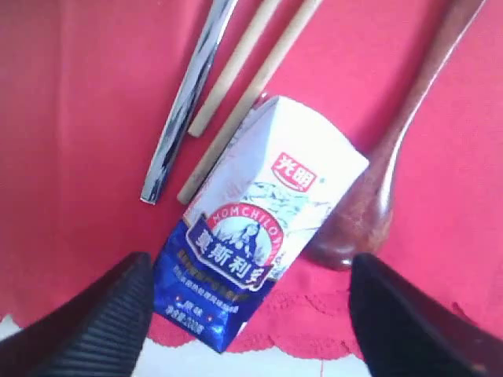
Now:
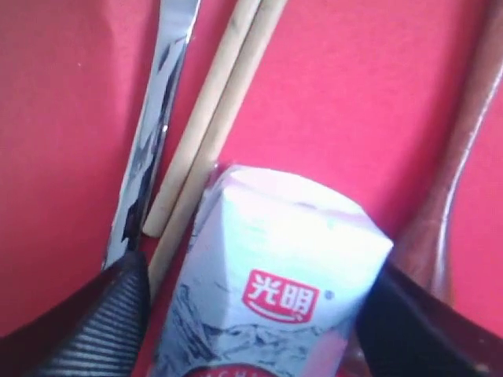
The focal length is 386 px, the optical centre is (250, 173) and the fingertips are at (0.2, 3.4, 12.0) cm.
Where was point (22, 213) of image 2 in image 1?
[100, 108]
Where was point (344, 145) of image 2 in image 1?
[335, 91]
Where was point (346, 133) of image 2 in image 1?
[338, 83]
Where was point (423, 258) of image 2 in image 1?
[376, 174]
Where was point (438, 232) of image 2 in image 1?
[390, 156]
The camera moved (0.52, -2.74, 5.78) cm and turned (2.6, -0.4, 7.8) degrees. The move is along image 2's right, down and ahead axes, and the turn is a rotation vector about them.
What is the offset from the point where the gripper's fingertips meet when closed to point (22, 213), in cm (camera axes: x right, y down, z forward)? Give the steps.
Same point in image 1: (100, 108)
Lens distortion: small
With the camera's turn undone = (100, 108) rotated by (-2.6, 0.4, -7.8) degrees = (98, 147)
Disparity in x = 98 - 22 = 76 px
Pixels from centre = 98 - 250 = -152 px
Depth = (focal length * move right - pixels from centre * move ahead) / disparity = (386 * 0.52 - (-152) * 5.78) / 76 = (200.72 - (-878.56)) / 76 = 1079.28 / 76 = 14.2 cm
Right of the camera = (x - centre x) * depth / focal length = (22 - 250) * 14.2 / 386 = -8.4 cm
Down from the camera = (y - centre y) * depth / focal length = (213 - 173) * 14.2 / 386 = 1.5 cm
Offset = (right, down, depth) - fingertips = (-8.4, 1.5, 14.2) - (0.2, 3.4, 12.0) = (-8.6, -1.9, 2.2) cm
Between the fingers? no
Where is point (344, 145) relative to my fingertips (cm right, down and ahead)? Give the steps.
Same point in image 1: (335, 91)
Lens distortion: small
With the camera's turn undone = (335, 91) rotated by (-2.6, 0.4, -7.8) degrees = (326, 98)
Disparity in y = 98 - 145 = -47 px
Pixels from centre = 98 - 173 = -75 px
Depth = (focal length * move down - pixels from centre * move ahead) / disparity = (386 * (-2.74) - (-75) * 5.78) / (-47) = (-1057.64 - (-433.5)) / (-47) = -624.14 / (-47) = 13.3 cm
Right of the camera = (x - centre x) * depth / focal length = (344 - 250) * 13.3 / 386 = 3.2 cm
Down from the camera = (y - centre y) * depth / focal length = (145 - 173) * 13.3 / 386 = -1.0 cm
Offset = (right, down, depth) - fingertips = (3.2, -1.0, 13.3) - (0.2, 3.4, 12.0) = (3.0, -4.4, 1.3) cm
Between the fingers? no
